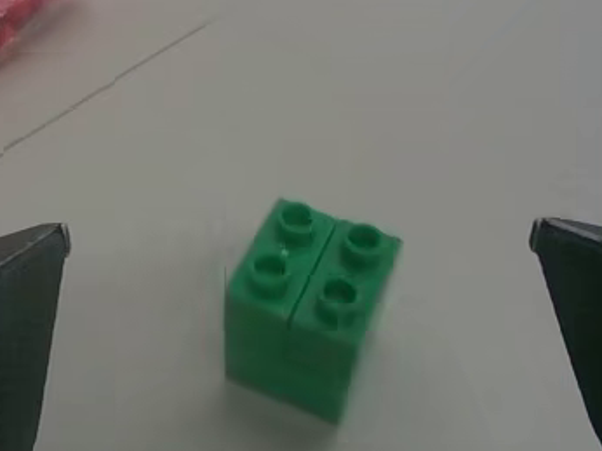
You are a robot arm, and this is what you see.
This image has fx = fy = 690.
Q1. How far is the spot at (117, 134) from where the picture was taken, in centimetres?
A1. The spot at (117, 134) sits about 20.9 centimetres away.

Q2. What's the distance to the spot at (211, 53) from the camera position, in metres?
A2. Its depth is about 0.237 metres.

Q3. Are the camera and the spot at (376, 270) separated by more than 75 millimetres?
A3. Yes.

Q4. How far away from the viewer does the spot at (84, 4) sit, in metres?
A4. It's 0.254 metres away.

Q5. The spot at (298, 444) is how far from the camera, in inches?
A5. Estimated at 5.8 inches.

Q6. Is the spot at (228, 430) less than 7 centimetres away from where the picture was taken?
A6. No.

